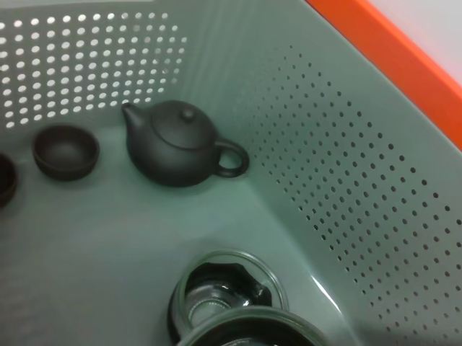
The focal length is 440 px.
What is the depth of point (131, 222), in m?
0.340
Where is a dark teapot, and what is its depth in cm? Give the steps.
Pixel: (175, 145)
Opposite edges: (127, 146), (229, 141)
Apparent size = √((229 - 127)² + (146 - 141)²) = 102 px
True size ≈ 8.6 cm
Depth = focal length · true size / apparent size = 440 · 8.6 / 102 = 37.1 cm
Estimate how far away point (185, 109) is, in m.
0.362
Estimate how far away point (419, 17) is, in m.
0.261
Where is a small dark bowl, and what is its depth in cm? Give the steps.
Pixel: (66, 149)
Opposite edges: (66, 125), (66, 180)
Apparent size = 180 - 125 = 55 px
True size ≈ 4.5 cm
Depth = focal length · true size / apparent size = 440 · 4.5 / 55 = 36.0 cm
